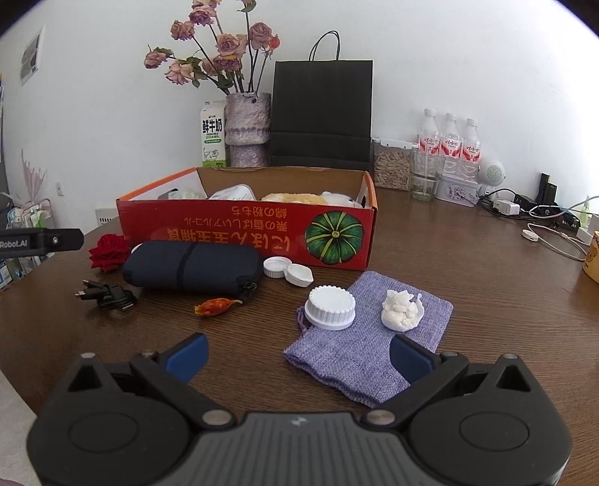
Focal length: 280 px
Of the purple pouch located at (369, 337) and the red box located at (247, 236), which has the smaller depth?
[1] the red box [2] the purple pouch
[2]
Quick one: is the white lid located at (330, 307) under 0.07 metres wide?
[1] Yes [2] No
[1]
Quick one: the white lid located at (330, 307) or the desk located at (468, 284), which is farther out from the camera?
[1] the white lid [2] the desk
[2]
